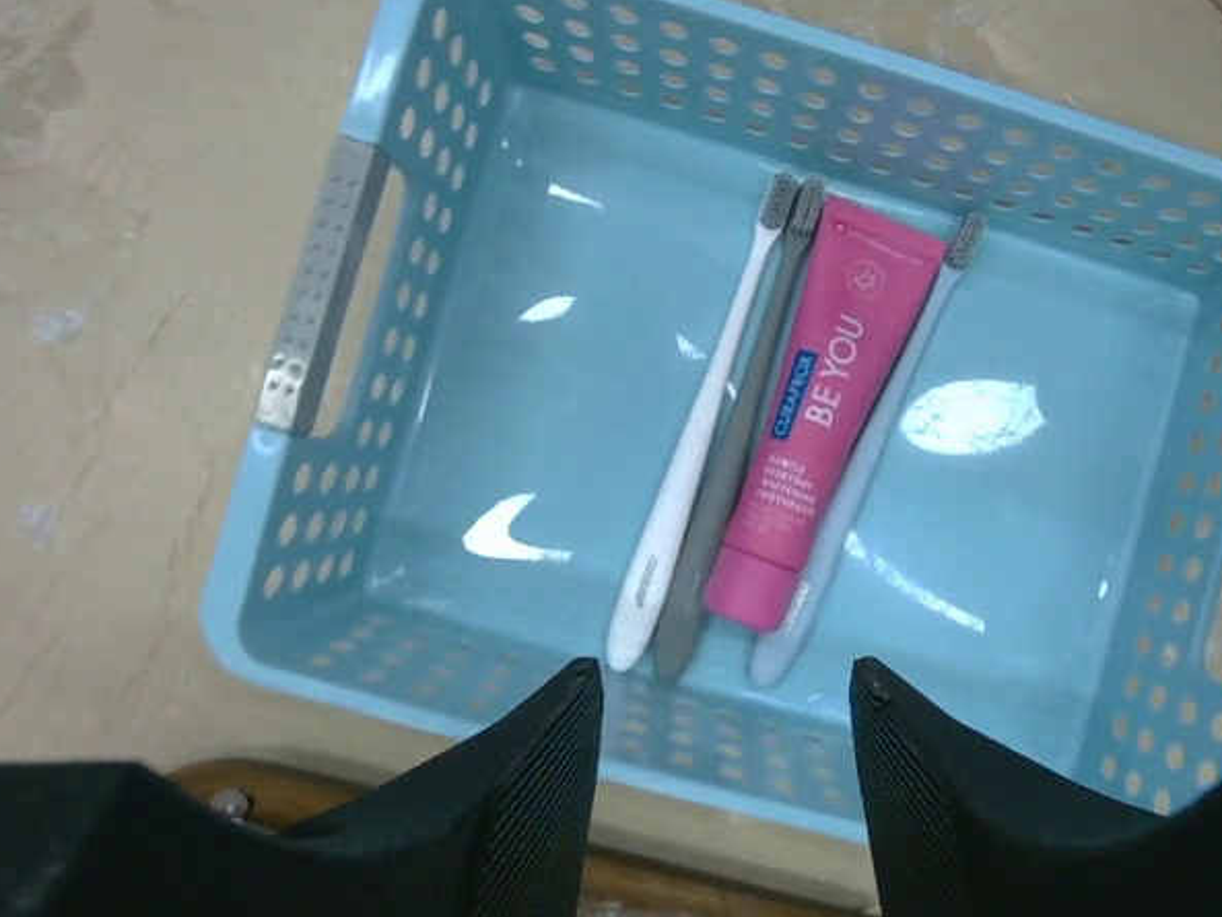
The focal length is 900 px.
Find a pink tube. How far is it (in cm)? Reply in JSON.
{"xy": [874, 254], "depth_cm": 31.4}
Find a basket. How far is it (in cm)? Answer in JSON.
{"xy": [588, 104], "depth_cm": 31.7}
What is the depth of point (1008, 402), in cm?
33.0
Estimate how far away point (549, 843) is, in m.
0.096
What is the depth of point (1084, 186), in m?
0.280
